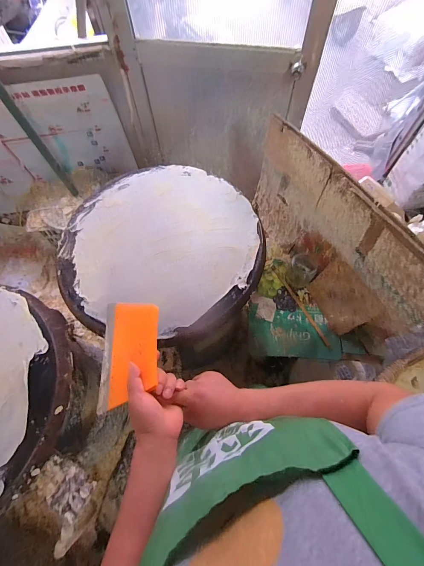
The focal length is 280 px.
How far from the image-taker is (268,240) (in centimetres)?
114.5

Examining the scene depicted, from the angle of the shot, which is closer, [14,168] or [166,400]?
[166,400]

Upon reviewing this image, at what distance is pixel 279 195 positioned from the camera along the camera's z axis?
40.82 inches

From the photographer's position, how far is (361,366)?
109.1 centimetres

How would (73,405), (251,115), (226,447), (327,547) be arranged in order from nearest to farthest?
(327,547) → (226,447) → (73,405) → (251,115)

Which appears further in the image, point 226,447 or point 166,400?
point 166,400

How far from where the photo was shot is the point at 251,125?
1.34 m

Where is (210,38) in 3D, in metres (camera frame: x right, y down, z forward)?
(-0.011, -1.798, 2.065)

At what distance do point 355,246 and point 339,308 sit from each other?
0.756 ft

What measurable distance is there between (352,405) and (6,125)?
1840 millimetres

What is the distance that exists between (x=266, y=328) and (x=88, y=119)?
4.315 feet

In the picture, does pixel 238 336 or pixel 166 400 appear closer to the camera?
pixel 166 400

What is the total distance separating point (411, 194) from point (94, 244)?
71.88 inches

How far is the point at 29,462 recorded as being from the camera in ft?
2.11

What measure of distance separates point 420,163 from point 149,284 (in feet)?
5.65

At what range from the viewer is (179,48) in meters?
1.11

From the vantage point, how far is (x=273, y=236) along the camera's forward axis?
3.731 ft

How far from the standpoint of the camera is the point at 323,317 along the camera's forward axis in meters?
1.00

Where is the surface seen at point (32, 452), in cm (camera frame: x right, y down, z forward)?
(-41.9, 39.6, 65.4)

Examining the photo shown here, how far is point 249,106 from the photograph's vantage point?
126.5 cm

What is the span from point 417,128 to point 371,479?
79.33 inches

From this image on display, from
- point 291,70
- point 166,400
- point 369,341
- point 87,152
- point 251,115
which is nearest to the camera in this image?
point 166,400

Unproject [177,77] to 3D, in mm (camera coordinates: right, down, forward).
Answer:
(-149, -892, 1218)
